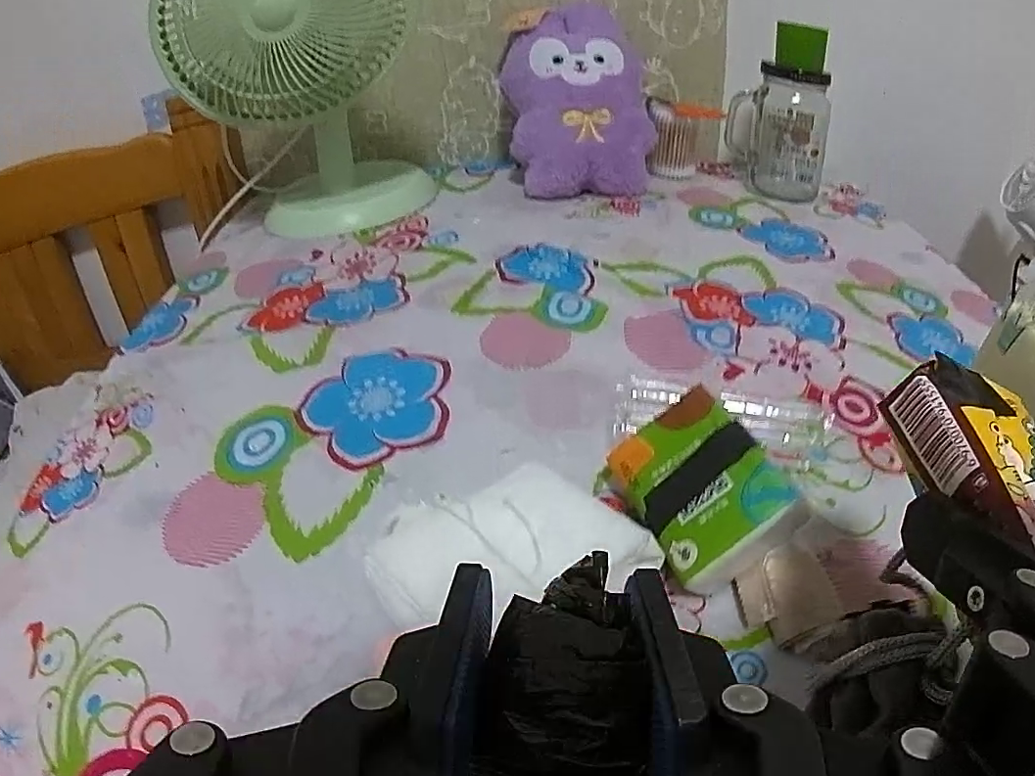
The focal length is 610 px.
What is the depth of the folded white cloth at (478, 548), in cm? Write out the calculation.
Actual size: about 9.3 cm
Edges: (366, 576), (621, 513)
Apparent size = sqrt((621 - 366)^2 + (576 - 513)^2) = 263 px
Depth = focal length * actual size / apparent size = 610 * 9.3 / 263 = 21.6 cm
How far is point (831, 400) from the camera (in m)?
0.308
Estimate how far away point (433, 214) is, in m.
0.511
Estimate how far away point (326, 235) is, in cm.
48.5
